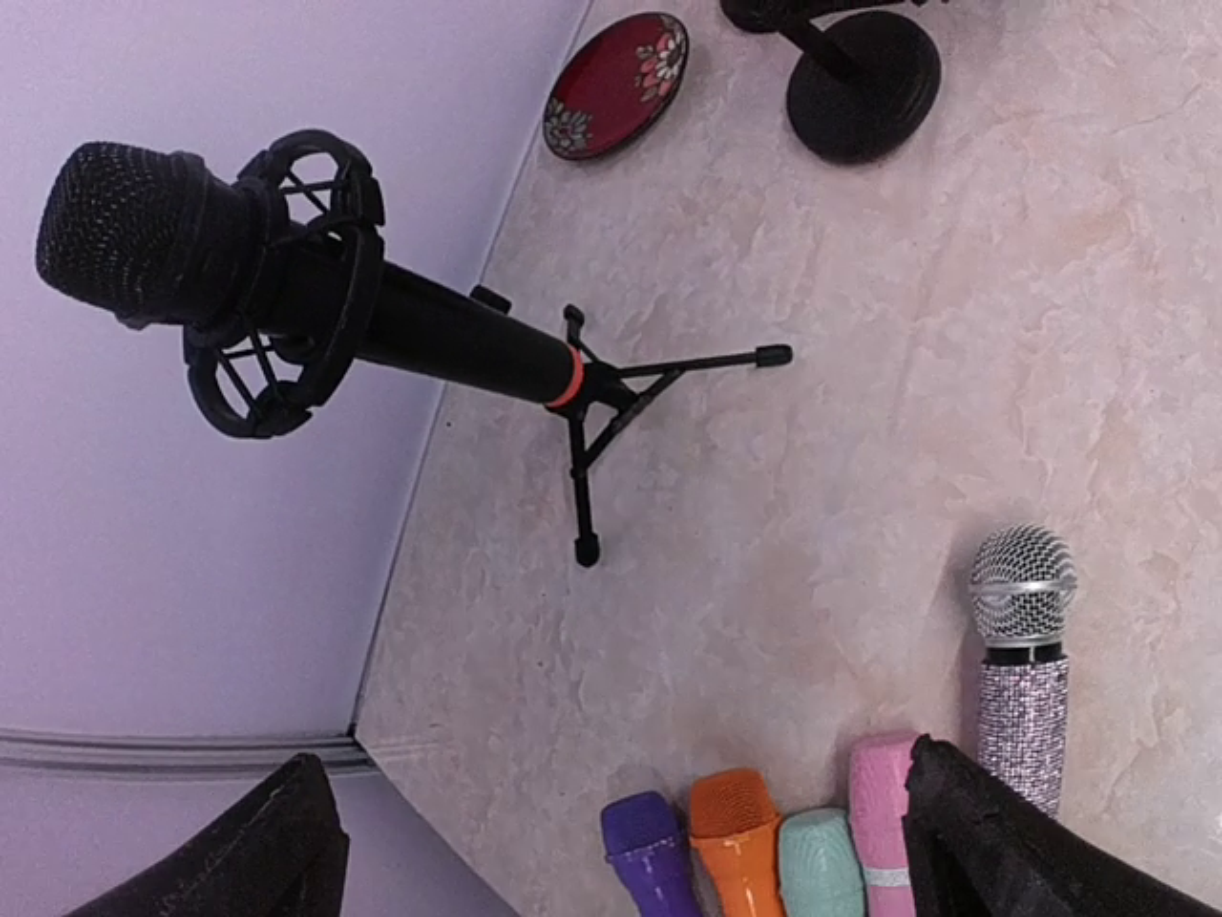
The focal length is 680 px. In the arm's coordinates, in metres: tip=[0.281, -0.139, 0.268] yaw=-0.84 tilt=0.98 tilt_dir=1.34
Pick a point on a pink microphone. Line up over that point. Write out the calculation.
Pink microphone: pixel (881, 763)
Where the gripper would land: (970, 675)
Gap right in the picture ~ -0.036 m
Gap up in the picture ~ -0.034 m
Picture right, in the arm's axes = (cos(yaw), sin(yaw)) = (cos(-0.84), sin(-0.84)) = (0.667, -0.745)
Picture up, in the arm's axes = (-sin(yaw), cos(yaw)) = (0.745, 0.667)
Move = gap right * picture right + gap up * picture up = -0.036 * (0.667, -0.745) + (-0.034) * (0.745, 0.667) = (-0.049, 0.004) m
Target = tip + move = (0.281, -0.139) + (-0.049, 0.004) = (0.232, -0.135) m
Length of the move = sqrt((-0.049)**2 + 0.004**2) = 0.049 m
Lined up before moving (within 0.02 m)? 0.049 >= 0.02, so no
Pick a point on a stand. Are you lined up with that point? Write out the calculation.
Stand: pixel (608, 381)
Where the gripper would land: (970, 675)
Gap right in the picture ~ -0.171 m
Gap up in the picture ~ 0.180 m
Picture right, in the arm's axes = (cos(yaw), sin(yaw)) = (cos(-0.84), sin(-0.84)) = (0.667, -0.745)
Picture up, in the arm's axes = (-sin(yaw), cos(yaw)) = (0.745, 0.667)
Move = gap right * picture right + gap up * picture up = -0.171 * (0.667, -0.745) + 0.180 * (0.745, 0.667) = (0.020, 0.247) m
Target = tip + move = (0.281, -0.139) + (0.020, 0.247) = (0.301, 0.108) m
Length of the move = sqrt(0.020**2 + 0.247**2) = 0.248 m
Lined up (within 0.02 m)? 0.248 >= 0.02, so no
